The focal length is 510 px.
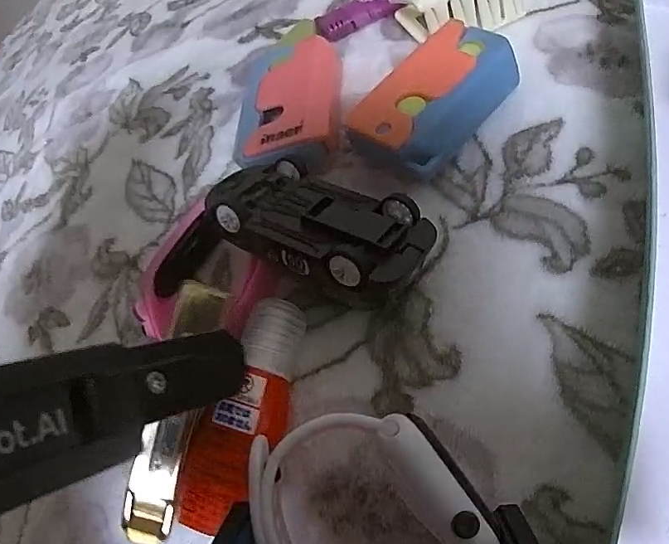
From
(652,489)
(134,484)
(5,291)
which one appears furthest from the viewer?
(5,291)

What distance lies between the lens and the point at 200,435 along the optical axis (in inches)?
5.59

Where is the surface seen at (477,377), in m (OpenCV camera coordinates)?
(0.041, 0.029, 0.138)

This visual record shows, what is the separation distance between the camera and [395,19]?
0.23 m

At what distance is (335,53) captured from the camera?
0.21 metres

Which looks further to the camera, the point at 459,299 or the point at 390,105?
the point at 390,105

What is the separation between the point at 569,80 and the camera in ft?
0.58

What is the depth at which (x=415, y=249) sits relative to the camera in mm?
145

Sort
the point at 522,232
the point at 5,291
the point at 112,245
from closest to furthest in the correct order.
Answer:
the point at 522,232, the point at 112,245, the point at 5,291

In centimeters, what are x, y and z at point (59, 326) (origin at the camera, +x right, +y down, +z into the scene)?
(-13.2, 2.0, 21.9)

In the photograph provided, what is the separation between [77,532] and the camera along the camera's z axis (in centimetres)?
16.5

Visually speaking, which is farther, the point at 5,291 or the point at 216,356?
the point at 5,291

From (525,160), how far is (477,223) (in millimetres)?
31

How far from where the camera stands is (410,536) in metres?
0.12

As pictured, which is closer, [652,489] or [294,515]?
[652,489]

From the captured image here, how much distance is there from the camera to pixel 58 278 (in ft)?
0.77

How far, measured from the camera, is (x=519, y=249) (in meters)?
0.15

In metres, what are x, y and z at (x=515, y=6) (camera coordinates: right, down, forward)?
(0.076, -0.123, 0.196)

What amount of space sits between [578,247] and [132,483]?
15.3 cm

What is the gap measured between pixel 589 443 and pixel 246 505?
0.297 ft

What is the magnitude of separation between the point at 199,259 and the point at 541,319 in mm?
127

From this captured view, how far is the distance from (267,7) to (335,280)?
217mm
